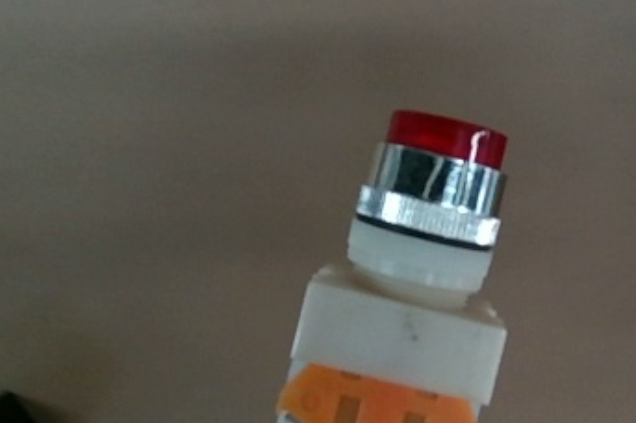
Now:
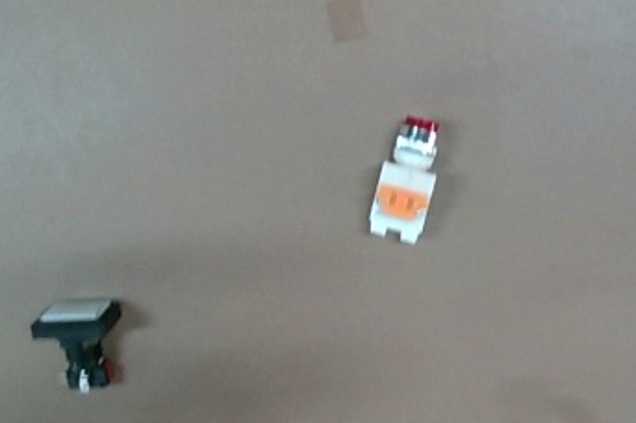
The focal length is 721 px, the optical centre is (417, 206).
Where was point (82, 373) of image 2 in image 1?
out of view
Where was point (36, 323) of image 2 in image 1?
out of view
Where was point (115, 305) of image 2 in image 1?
out of view
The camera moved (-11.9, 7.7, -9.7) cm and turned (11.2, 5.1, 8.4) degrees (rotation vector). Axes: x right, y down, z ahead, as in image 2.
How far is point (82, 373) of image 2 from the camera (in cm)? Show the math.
Same point in image 1: out of view, so can't triangulate
Depth ≈ 50.6 cm
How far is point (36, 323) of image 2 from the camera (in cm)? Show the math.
Same point in image 1: out of view, so can't triangulate
Depth ≈ 48.7 cm
